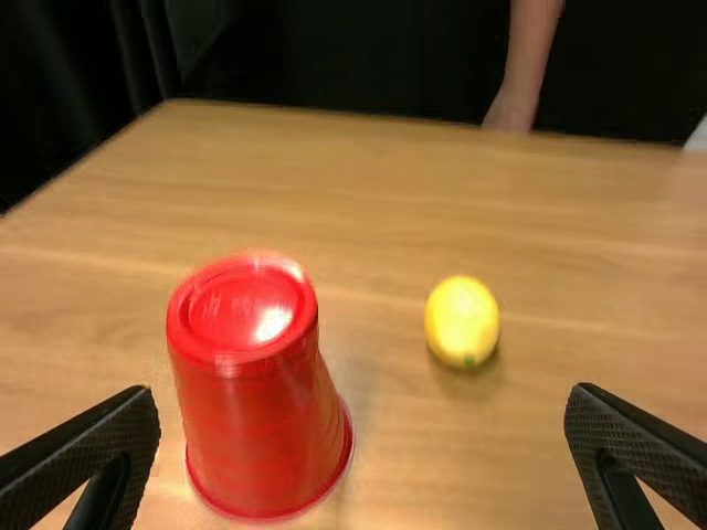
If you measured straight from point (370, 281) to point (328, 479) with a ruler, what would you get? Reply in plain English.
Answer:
Point (370, 281) and point (328, 479) are 16.4 cm apart.
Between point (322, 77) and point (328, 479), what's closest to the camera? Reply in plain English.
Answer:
Of point (322, 77) and point (328, 479), the camera is closer to point (328, 479).
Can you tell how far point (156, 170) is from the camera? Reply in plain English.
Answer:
From the look of it, point (156, 170) is 48.1 cm from the camera.
